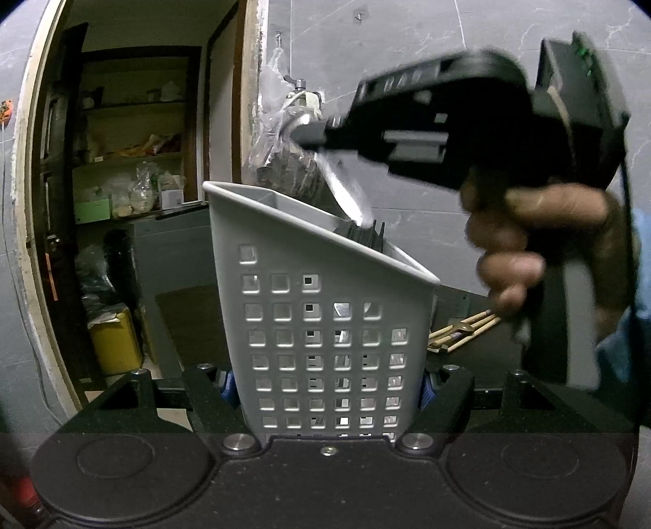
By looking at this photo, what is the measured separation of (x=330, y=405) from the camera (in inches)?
4.50

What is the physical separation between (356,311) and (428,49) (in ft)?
2.101

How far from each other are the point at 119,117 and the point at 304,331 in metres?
2.259

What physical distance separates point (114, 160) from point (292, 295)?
2.128 meters

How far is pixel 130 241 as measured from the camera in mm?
1105

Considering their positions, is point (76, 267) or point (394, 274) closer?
point (394, 274)

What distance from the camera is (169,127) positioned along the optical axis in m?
1.690

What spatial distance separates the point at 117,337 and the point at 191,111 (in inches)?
60.13

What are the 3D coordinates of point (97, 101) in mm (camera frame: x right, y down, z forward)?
(-1569, -1223, 1320)

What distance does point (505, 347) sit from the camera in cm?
32.4

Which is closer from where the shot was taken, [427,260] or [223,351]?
[223,351]

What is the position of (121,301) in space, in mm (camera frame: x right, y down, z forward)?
(-1209, 108, 1467)

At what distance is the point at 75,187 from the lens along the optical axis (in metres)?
1.376

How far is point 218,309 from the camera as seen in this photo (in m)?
0.478

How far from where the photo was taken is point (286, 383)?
0.112 metres

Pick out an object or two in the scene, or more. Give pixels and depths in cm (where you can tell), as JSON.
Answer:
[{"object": "dark counter", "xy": [480, 358], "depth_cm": 30.7}, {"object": "grey holder", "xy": [326, 326], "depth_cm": 10.5}, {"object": "black utensil", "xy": [364, 236]}]

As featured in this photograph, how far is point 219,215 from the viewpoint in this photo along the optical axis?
0.093 meters

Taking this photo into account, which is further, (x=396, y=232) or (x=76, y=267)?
(x=76, y=267)
